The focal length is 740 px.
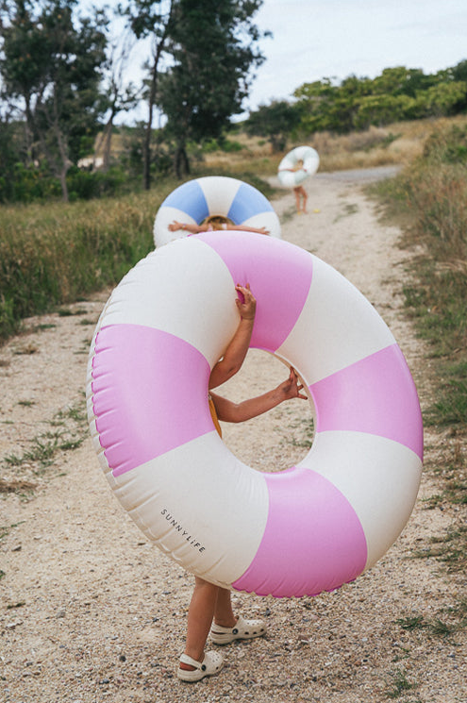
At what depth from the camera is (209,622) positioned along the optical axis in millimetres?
2605

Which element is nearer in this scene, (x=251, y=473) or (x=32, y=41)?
(x=251, y=473)

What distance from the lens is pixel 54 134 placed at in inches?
845

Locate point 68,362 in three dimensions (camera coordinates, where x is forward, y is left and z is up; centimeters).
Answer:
(688, 153, -10)

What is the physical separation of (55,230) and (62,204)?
27.1 ft

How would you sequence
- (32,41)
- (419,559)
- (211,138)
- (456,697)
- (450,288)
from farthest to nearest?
(211,138) → (32,41) → (450,288) → (419,559) → (456,697)

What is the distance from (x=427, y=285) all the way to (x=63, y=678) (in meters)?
6.65

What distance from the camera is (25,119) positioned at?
21.9 metres

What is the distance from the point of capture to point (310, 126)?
4774cm

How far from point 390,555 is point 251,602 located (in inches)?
27.4

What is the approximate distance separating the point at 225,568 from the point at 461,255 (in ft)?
20.2

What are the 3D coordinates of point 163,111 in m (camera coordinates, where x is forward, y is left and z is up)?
(22.88, 2.16, 7.44)

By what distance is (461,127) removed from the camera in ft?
67.6

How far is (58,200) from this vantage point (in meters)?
20.9

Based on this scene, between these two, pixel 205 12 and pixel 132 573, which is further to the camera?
pixel 205 12

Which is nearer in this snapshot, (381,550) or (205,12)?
(381,550)

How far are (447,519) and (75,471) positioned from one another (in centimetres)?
231

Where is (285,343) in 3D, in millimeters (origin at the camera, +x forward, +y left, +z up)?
(2686, -190, 31)

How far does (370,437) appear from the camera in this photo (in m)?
2.50

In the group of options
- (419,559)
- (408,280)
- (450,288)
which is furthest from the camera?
(408,280)

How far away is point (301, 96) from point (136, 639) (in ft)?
167

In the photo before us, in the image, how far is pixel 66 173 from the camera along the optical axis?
2193cm

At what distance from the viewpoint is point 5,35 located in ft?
62.9
